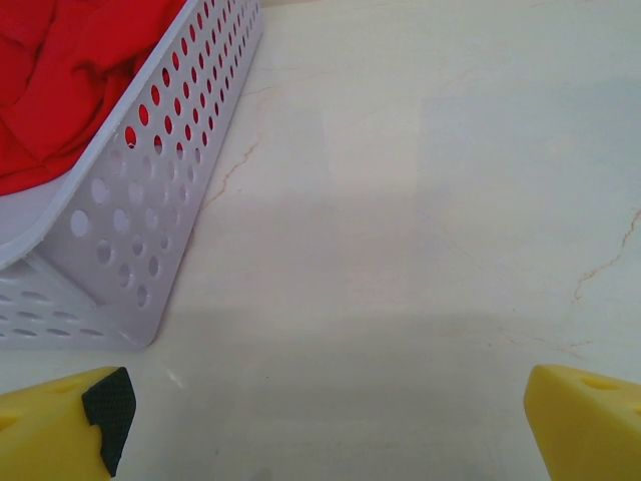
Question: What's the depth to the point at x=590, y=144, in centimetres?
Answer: 21.1 centimeters.

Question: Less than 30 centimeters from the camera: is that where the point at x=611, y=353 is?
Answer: Yep.

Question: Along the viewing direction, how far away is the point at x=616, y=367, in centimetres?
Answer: 14.0 centimeters.

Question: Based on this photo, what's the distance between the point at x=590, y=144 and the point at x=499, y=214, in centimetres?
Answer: 7.4 centimeters.

